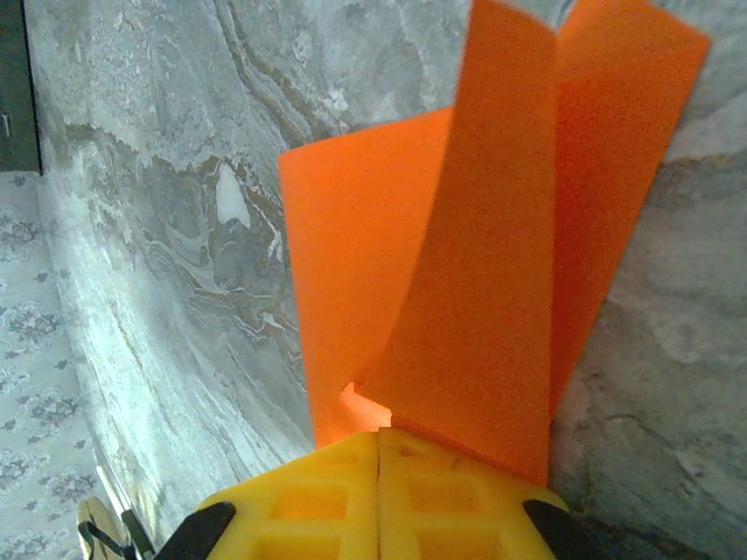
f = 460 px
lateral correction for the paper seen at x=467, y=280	right
